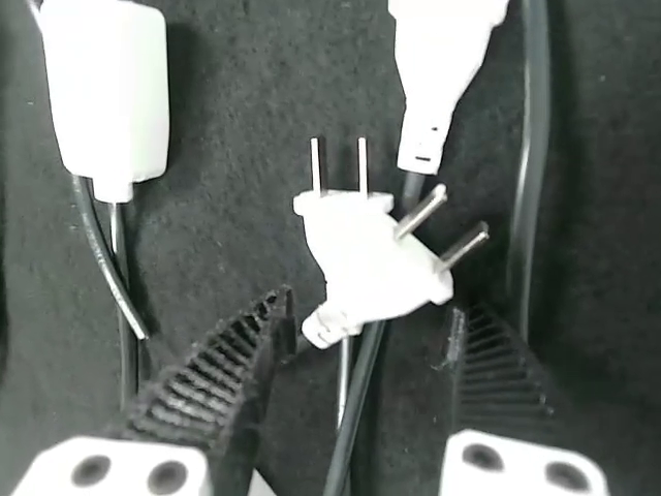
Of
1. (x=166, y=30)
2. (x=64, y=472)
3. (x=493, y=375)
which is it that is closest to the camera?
(x=64, y=472)

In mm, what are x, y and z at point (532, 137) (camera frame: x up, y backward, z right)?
(22, -101, 45)

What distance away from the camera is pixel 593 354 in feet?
0.338

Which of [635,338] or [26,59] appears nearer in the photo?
[635,338]

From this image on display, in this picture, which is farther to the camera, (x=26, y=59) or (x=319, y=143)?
(x=26, y=59)

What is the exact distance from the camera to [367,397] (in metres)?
0.128

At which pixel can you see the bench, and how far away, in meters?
(239,155), 0.133 meters

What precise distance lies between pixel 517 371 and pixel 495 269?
2.5 centimetres

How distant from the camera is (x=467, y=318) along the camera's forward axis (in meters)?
0.108

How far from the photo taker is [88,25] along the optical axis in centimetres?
12.3

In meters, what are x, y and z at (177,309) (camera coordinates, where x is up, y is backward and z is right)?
(-0.022, -0.151, -0.047)

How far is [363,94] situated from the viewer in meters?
0.116

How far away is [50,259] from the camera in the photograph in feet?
0.569

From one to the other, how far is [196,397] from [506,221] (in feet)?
0.249

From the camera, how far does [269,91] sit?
0.413 feet

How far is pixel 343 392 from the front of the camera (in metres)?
0.129

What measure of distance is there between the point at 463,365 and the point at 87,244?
132 mm

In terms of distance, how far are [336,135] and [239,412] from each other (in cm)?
7.0
